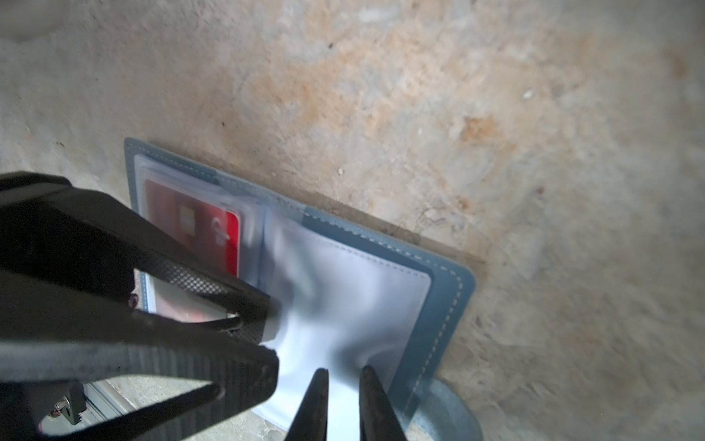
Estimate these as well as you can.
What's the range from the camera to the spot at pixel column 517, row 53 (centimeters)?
6.6cm.
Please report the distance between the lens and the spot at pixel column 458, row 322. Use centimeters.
7.9cm.
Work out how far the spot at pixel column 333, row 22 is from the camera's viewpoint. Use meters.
0.080m.
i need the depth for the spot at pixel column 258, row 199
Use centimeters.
9.5cm.
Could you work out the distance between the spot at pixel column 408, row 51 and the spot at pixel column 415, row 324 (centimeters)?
7.6cm.
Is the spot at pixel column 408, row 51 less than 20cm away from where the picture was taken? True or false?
True.
